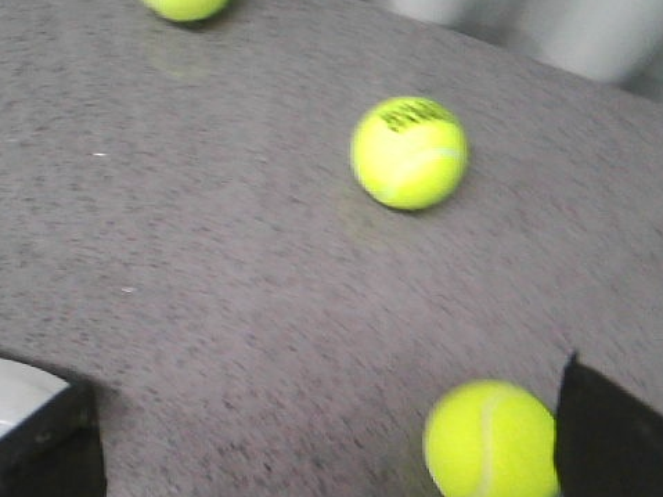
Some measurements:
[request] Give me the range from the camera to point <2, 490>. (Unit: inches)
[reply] Maybe 3.2 in.
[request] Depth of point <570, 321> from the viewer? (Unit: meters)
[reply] Close to 0.425 m.
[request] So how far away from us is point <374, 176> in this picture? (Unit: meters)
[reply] Looks like 0.403 m.
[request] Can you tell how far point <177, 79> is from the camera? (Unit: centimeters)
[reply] The depth is 46.0 cm.
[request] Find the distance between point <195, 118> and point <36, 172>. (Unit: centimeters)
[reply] I'd say 10.4 cm.
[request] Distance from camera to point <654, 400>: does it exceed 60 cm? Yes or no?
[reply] no
